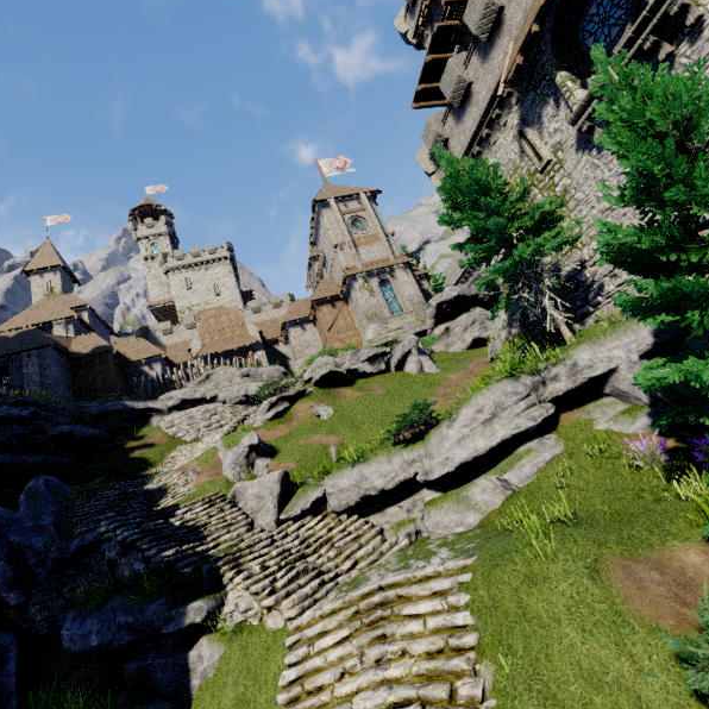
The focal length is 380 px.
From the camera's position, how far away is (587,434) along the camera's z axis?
9101mm

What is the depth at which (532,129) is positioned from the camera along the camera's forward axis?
16.3 m

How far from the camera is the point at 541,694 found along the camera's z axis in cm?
463

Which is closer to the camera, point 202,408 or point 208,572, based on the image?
point 208,572

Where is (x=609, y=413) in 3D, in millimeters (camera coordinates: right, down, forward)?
(6236, 1436, 9310)

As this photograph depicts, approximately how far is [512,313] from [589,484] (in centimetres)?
1297

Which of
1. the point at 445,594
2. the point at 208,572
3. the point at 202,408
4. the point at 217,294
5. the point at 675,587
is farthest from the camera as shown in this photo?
the point at 217,294

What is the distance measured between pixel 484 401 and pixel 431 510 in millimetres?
3282

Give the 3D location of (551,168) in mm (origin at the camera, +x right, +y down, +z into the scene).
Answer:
(8330, -7884, 15960)

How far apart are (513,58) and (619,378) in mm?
13637

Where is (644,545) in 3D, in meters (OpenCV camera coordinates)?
(4.18, 2.75, 5.53)

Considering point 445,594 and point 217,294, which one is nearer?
point 445,594

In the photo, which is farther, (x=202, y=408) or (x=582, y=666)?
(x=202, y=408)

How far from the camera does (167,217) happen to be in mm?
66970

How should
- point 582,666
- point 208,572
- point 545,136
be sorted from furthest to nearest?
point 545,136 > point 208,572 > point 582,666

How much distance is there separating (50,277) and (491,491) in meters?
51.7

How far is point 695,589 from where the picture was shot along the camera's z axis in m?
4.80

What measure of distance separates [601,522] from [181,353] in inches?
1553

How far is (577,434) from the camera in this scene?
929cm

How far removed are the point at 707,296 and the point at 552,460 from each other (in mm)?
5289

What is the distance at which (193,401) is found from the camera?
26.1 m

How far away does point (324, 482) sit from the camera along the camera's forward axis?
13216 millimetres

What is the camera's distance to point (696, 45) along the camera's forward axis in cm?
1058
